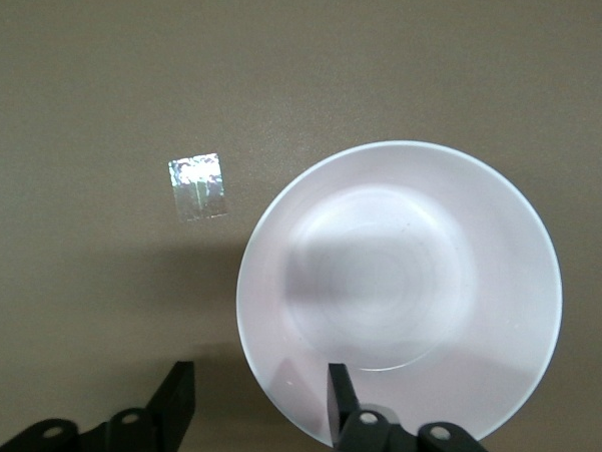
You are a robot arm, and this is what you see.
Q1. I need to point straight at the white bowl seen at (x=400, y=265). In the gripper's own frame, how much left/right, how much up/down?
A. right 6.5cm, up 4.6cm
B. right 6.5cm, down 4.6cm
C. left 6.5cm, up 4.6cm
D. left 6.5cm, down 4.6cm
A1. A

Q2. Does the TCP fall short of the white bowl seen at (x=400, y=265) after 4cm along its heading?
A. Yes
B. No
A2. B

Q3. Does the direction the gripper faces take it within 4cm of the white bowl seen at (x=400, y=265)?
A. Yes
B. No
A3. B

